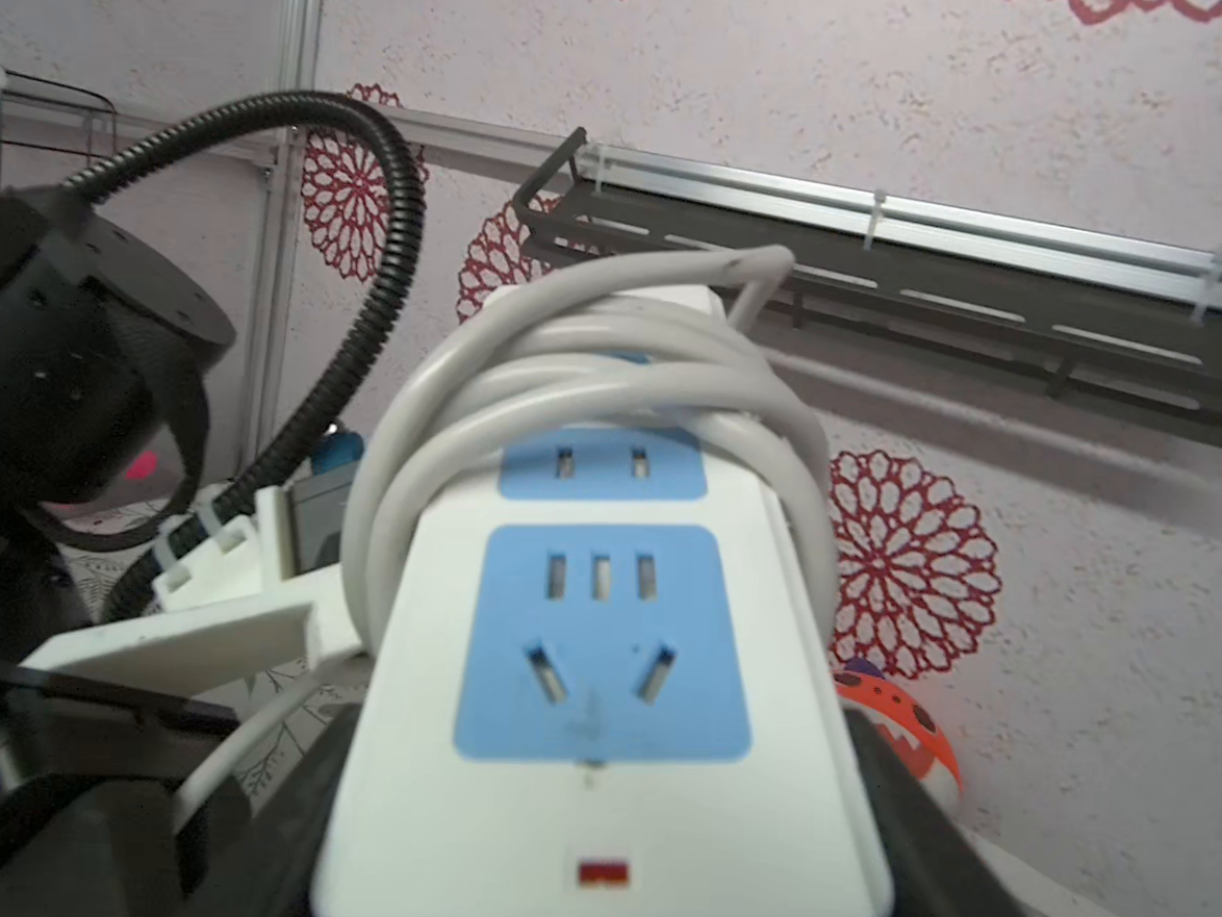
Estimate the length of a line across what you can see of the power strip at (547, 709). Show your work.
Physical size ≈ 5.2 cm
Edge pixels: (363, 709), (838, 709)
Size in pixels = 838 - 363 = 475 px
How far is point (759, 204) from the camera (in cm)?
55.3
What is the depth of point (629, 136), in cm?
64.0
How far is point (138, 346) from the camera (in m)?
0.18
